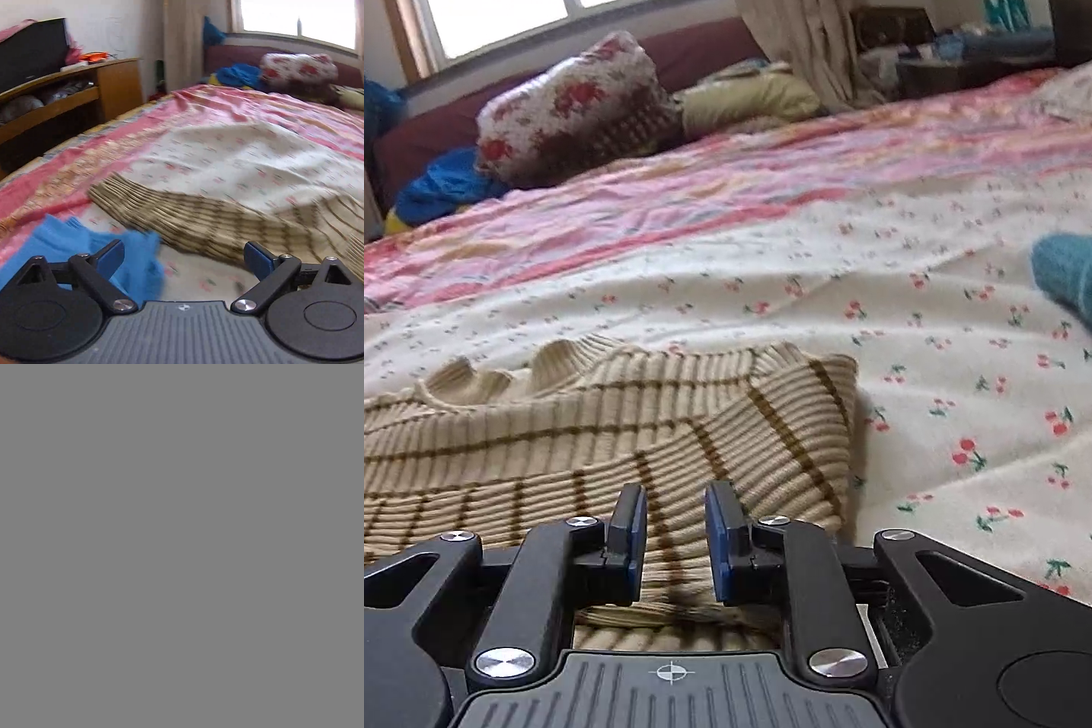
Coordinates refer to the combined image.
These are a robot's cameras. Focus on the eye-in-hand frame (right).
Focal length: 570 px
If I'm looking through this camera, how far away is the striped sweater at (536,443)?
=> 10.4 inches.
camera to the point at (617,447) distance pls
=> 9.9 inches.
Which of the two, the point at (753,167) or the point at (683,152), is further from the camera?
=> The point at (683,152).
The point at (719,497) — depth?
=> 4.8 inches.
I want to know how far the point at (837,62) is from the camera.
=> 70.9 inches.
